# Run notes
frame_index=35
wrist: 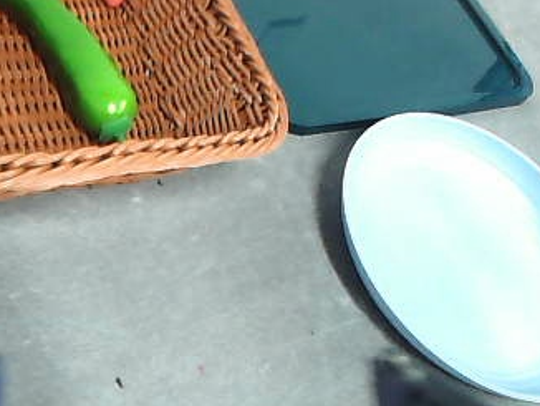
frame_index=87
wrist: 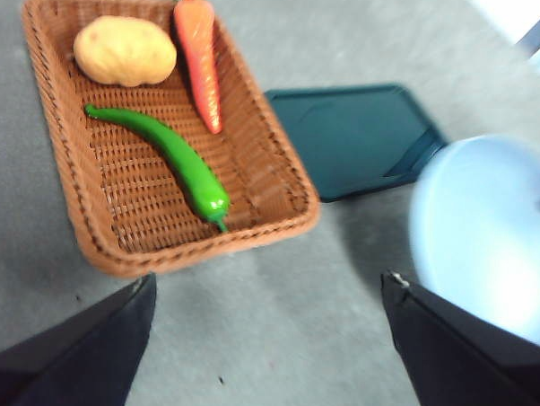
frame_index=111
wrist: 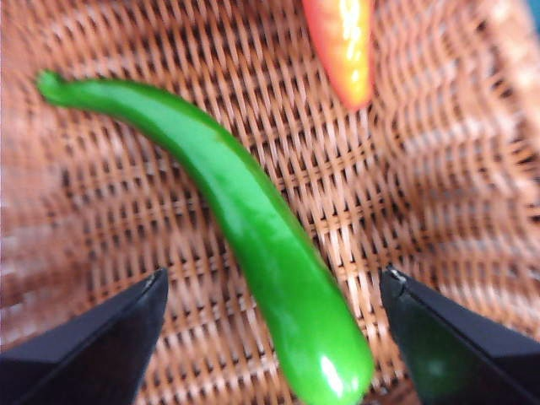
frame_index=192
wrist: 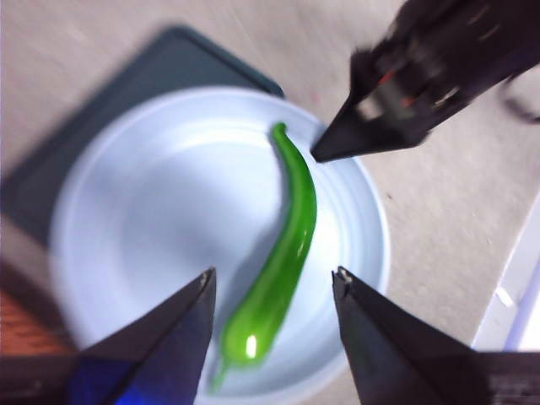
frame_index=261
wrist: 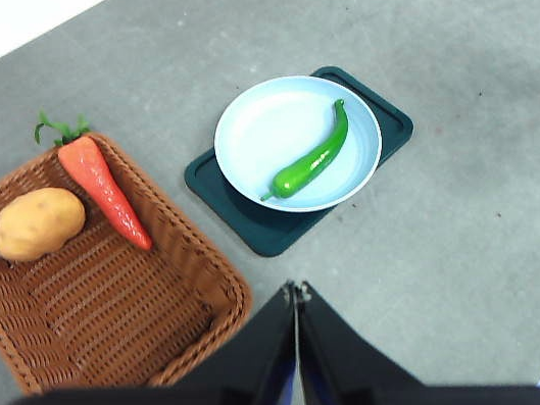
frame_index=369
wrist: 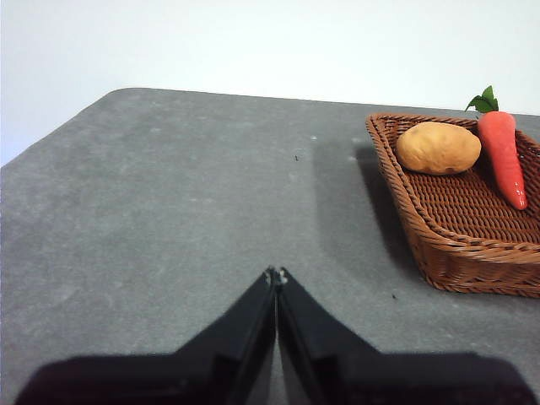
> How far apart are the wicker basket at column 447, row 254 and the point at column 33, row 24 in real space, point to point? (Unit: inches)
About 29.9 in
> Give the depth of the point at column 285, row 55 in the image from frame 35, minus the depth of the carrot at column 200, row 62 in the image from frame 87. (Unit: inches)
4.1 in
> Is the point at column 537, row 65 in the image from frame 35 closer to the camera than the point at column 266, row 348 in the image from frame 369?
Nope
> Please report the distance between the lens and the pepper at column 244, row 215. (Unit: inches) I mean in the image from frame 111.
About 5.1 in
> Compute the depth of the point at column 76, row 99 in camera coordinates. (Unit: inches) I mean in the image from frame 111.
About 5.9 in
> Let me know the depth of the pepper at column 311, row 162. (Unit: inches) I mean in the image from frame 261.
About 21.3 in
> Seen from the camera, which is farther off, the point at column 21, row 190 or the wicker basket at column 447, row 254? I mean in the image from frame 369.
The point at column 21, row 190
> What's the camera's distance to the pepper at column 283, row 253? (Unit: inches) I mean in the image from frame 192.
About 10.2 in
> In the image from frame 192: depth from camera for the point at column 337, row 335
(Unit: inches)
About 11.8 in
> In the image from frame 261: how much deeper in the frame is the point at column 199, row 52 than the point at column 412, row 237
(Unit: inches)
About 6.5 in
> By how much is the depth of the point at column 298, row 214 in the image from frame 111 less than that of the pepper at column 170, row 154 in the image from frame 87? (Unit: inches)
7.9 in
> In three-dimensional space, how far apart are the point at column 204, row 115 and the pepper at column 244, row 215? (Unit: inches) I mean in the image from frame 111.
About 1.7 in
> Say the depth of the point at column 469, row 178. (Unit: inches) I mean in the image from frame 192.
About 15.8 in
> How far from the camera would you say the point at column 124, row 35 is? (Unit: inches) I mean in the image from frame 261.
About 27.6 in
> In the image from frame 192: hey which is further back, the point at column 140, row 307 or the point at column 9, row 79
The point at column 9, row 79
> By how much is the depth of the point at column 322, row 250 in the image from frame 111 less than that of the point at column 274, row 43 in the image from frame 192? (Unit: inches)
11.1 in
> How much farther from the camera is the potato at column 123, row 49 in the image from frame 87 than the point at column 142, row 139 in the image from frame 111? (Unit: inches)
8.2 in
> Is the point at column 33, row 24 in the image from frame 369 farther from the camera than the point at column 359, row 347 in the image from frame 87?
Yep
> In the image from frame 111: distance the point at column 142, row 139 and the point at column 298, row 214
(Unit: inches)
About 2.8 in
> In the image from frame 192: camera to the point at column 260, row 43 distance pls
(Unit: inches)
About 17.3 in
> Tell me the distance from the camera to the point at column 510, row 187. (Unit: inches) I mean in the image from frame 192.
About 15.8 in
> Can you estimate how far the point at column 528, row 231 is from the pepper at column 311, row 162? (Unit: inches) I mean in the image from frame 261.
About 10.1 in
